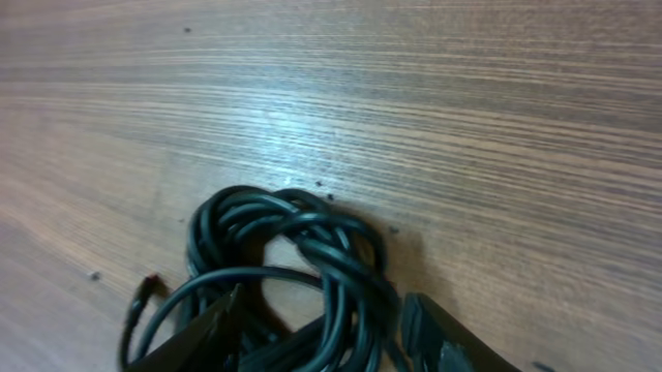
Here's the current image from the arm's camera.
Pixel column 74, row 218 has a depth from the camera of 0.256 m.
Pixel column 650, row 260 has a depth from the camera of 0.114 m.
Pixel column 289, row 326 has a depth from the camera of 0.168 m.
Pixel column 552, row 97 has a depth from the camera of 0.133 m.
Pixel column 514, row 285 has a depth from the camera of 0.130 m.
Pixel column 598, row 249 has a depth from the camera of 0.120 m.
